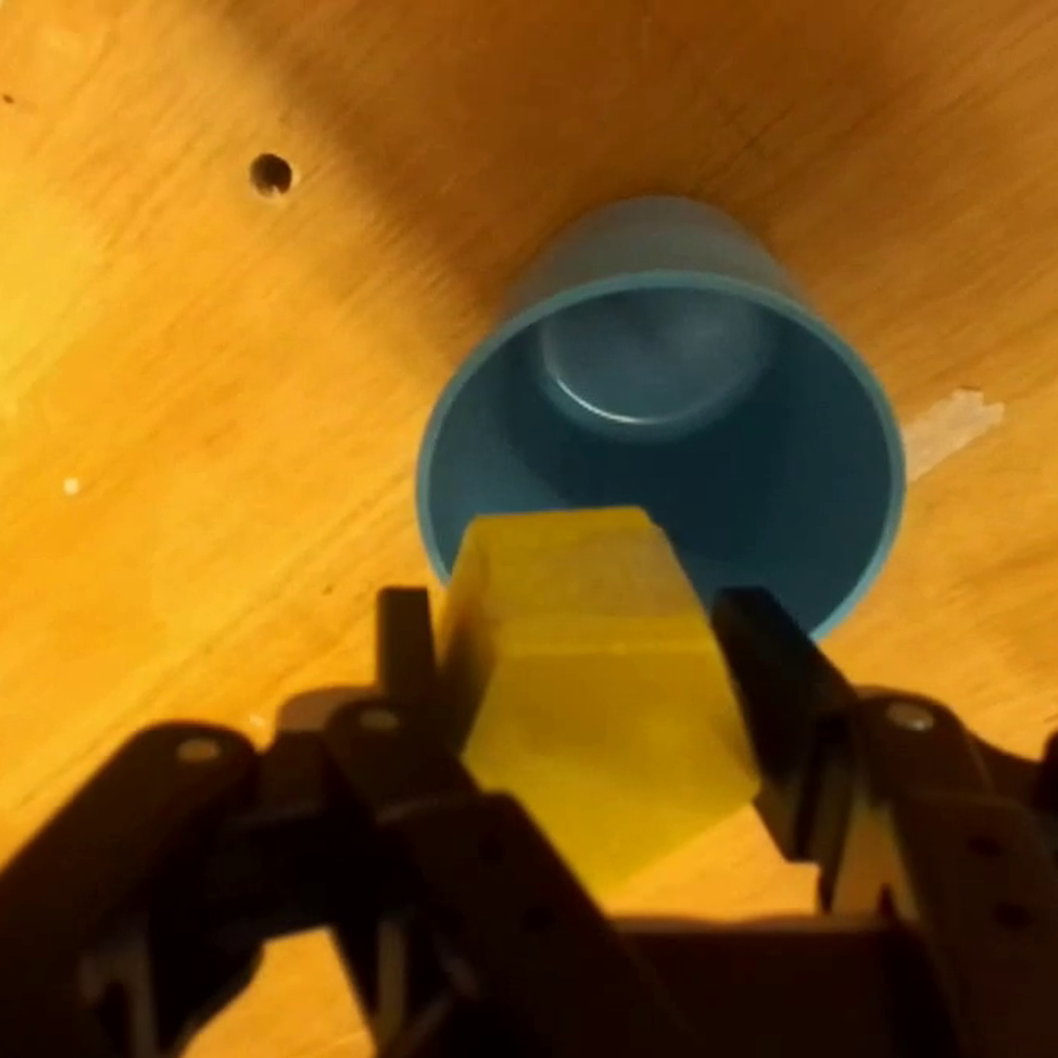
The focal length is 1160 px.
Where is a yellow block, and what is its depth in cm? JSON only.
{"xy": [584, 671], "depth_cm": 13.4}
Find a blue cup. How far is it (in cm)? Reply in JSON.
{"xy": [661, 394], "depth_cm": 25.4}
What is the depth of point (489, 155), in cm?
23.9
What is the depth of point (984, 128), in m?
0.22
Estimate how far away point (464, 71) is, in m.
0.23
